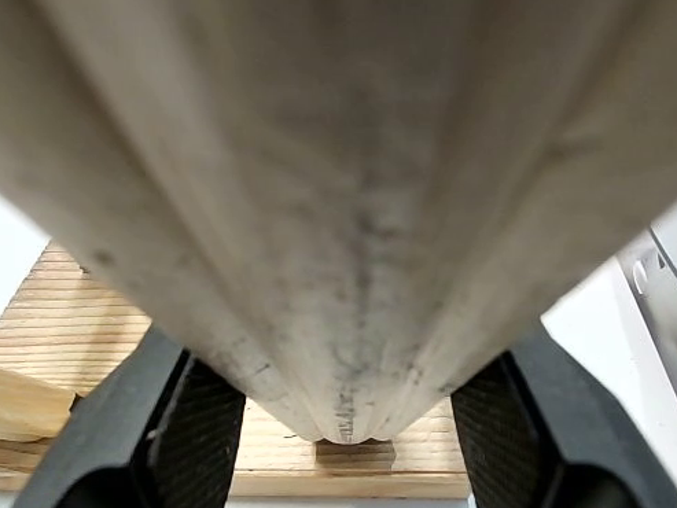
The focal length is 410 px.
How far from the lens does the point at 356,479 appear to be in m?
0.16

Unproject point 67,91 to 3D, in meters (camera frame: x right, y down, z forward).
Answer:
(-0.021, -0.013, 0.033)

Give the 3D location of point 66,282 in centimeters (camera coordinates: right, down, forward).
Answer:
(-14.4, 1.5, 21.9)

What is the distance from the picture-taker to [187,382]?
6.2cm

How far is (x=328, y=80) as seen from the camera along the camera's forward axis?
0.03m

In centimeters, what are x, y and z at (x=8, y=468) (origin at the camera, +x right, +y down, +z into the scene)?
(-13.8, 9.0, 17.2)

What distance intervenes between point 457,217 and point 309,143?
17mm

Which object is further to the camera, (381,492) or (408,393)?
(381,492)

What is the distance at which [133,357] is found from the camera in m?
0.07

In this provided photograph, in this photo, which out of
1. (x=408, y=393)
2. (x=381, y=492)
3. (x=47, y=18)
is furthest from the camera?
(x=381, y=492)

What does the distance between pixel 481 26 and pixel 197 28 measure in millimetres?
20

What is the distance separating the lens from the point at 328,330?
0.06 m

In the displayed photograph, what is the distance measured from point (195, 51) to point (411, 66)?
1.6 centimetres

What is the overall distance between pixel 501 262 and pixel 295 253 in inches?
0.93

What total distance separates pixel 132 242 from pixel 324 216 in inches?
0.83

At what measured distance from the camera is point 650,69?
3.3 centimetres

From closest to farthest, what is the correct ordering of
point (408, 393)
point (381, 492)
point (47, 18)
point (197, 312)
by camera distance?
point (47, 18)
point (197, 312)
point (408, 393)
point (381, 492)

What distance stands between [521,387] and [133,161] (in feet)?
0.19

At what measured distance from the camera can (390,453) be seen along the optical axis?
16.6 cm

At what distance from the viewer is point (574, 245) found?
0.151ft

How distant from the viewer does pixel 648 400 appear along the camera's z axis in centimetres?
20.1

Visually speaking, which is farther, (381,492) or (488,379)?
(381,492)

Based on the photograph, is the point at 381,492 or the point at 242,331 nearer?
the point at 242,331
